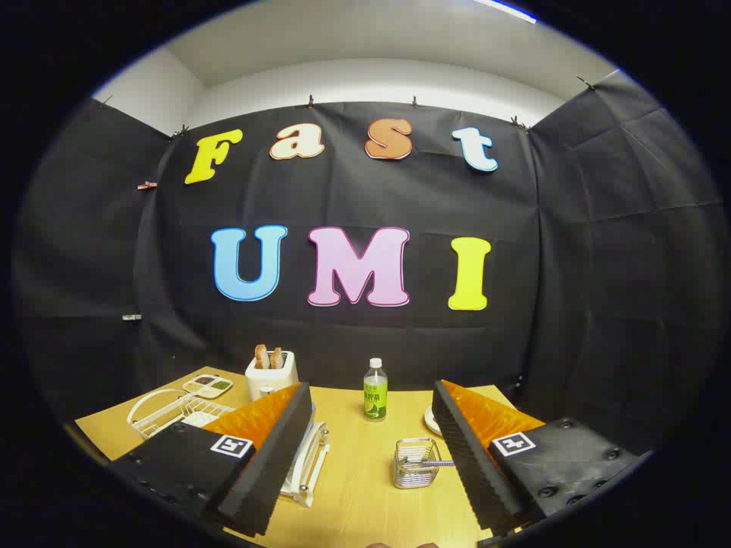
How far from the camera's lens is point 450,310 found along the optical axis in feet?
2.75

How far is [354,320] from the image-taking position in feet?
2.71

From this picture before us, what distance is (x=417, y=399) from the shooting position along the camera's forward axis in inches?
26.15

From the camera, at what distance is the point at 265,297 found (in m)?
0.83

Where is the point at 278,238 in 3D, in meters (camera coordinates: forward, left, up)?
(0.837, 0.308, 0.145)

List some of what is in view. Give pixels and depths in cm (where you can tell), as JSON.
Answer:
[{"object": "table", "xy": [355, 495]}, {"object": "basket", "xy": [414, 464], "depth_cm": 34.8}]

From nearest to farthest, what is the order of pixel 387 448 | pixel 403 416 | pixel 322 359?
pixel 387 448
pixel 403 416
pixel 322 359

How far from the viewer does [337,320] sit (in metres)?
0.83

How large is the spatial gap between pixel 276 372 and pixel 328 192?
69.0 cm

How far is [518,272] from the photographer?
2.801 feet

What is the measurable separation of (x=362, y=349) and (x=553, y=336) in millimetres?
765

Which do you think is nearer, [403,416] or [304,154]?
[403,416]

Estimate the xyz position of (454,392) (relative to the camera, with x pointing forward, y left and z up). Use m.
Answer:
(0.115, -0.048, -0.073)

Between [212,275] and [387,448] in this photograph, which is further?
[212,275]

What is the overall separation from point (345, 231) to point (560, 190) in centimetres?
91.4

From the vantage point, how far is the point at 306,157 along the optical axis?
2.815ft

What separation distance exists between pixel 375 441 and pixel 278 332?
53.9cm

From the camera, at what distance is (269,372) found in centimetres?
53.8
